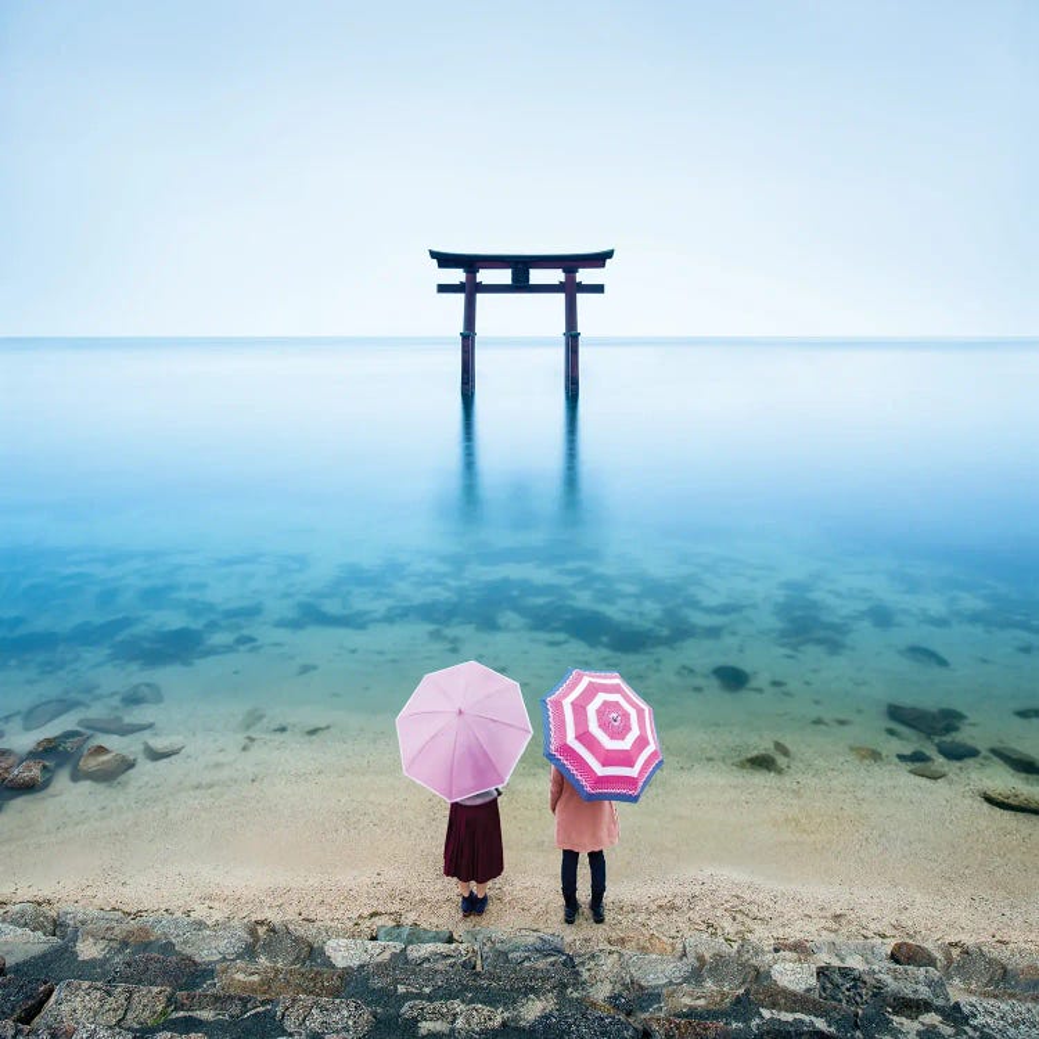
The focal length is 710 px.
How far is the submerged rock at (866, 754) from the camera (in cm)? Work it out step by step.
Endpoints: (850, 752), (883, 756)
Actual span ≈ 33.1 cm
Apparent span = √((883 − 850)² + (756 − 752)²) = 33 px
Distance from the camera = focal length × actual span ÷ apparent span = 710 × 33.1 ÷ 33 = 712.2 cm
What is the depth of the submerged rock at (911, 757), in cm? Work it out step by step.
Endpoints: (896, 757), (929, 755)
Actual span ≈ 33.1 cm
Apparent span = √((929 − 896)² + (757 − 755)²) = 33 px
Distance from the camera = focal length × actual span ÷ apparent span = 710 × 33.1 ÷ 33 = 712.2 cm
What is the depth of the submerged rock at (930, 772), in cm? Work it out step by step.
Endpoints: (909, 767), (946, 776)
Actual span ≈ 35.6 cm
Apparent span = √((946 − 909)² + (776 − 767)²) = 38 px
Distance from the camera = focal length × actual span ÷ apparent span = 710 × 35.6 ÷ 38 = 665.2 cm
